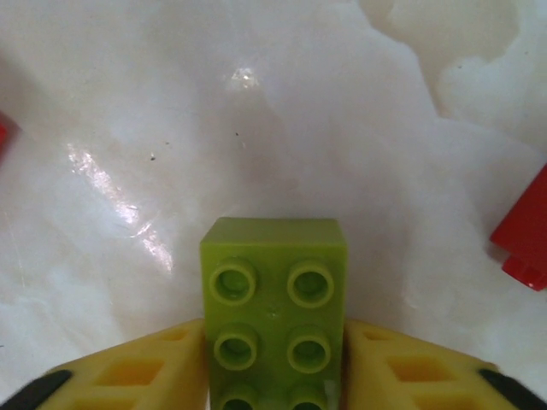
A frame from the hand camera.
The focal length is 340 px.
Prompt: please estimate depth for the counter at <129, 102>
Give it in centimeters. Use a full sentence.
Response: From the viewpoint of this photo, the counter at <129, 102> is 8 cm away.

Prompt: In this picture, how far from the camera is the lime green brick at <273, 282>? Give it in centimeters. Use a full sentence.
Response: From the lens, the lime green brick at <273, 282> is about 7 cm away.

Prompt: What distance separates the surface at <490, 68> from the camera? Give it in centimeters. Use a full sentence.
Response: Seen from the camera, the surface at <490, 68> lies at a depth of 8 cm.

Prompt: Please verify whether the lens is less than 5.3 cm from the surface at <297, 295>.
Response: No

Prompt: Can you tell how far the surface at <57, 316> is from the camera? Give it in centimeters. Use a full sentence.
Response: Measured from the camera, the surface at <57, 316> is 10 cm away.

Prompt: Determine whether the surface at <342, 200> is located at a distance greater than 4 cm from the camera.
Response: Yes

